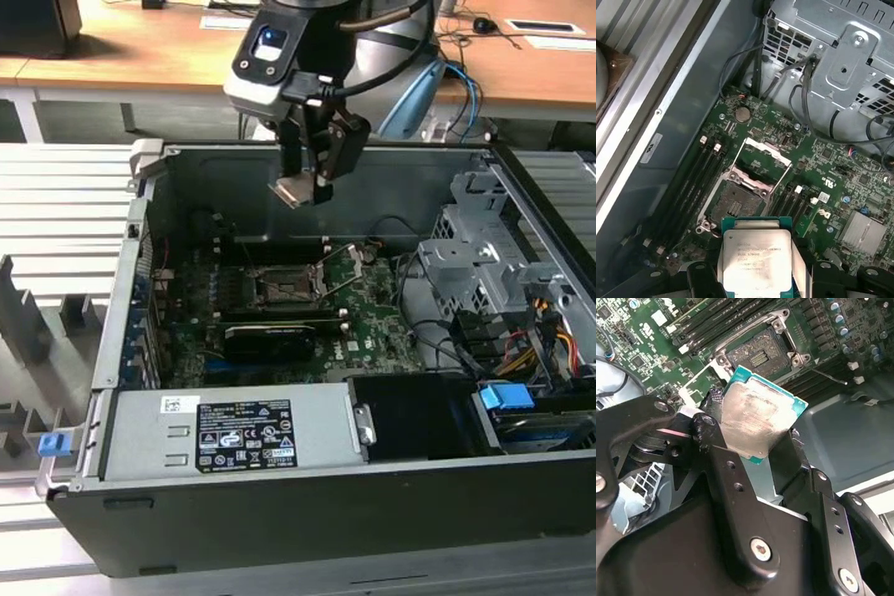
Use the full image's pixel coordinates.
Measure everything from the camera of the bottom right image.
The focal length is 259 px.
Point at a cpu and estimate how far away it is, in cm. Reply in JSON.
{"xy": [761, 416], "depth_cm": 14.3}
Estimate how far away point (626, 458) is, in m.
0.10
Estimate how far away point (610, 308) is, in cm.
26.8
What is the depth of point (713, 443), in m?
0.10
